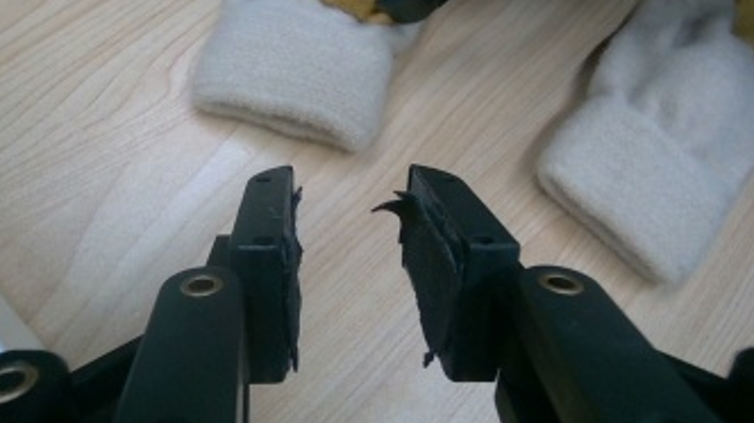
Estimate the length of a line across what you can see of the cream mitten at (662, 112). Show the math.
Actual size ≈ 8.3 cm
Opposite edges: (595, 70), (751, 168)
Size in the image = sqrt((751 - 595)^2 + (168 - 70)^2) = 184 px
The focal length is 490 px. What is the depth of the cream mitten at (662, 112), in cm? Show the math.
Depth = focal length * actual size / size in the image = 490 * 8.3 / 184 = 22.1 cm
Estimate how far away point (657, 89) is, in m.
0.215
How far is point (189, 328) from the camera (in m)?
0.067
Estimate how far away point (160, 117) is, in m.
0.198
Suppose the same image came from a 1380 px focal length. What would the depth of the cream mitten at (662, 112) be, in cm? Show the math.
Depth = focal length * actual size / size in the image = 1380 * 8.3 / 184 = 62.3 cm
